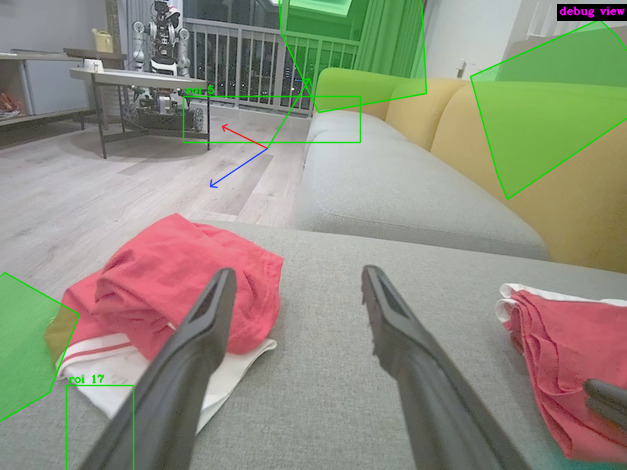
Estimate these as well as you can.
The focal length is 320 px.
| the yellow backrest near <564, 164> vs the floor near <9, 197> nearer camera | the yellow backrest |
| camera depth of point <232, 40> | 304.8 centimetres |
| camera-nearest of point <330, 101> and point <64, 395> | point <64, 395> |
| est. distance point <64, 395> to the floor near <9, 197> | 141.9 centimetres |
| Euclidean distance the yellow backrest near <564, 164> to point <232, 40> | 320.6 centimetres |
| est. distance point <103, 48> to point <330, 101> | 172.2 centimetres |
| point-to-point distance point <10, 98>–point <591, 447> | 252.6 centimetres |
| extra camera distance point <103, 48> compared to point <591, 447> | 196.1 centimetres |
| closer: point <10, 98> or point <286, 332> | point <286, 332> |
